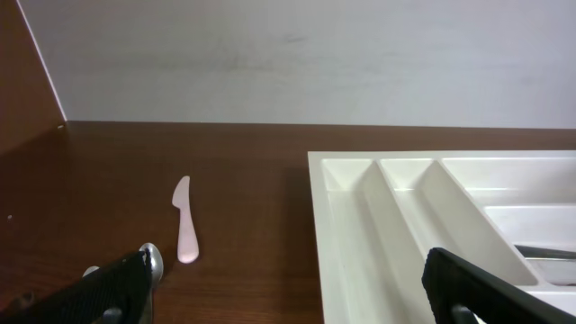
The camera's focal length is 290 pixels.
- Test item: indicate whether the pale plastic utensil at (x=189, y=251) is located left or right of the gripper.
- The lateral correction needed for the pale plastic utensil at (x=189, y=251) is to the left.
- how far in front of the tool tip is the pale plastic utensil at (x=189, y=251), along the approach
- The axial distance from the jaws to the pale plastic utensil at (x=189, y=251) is 16.4 cm.
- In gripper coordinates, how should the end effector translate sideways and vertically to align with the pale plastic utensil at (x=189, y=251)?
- The in-plane displacement from the gripper axis to the pale plastic utensil at (x=189, y=251) amounts to 10.5 cm to the left and 14.7 cm down.
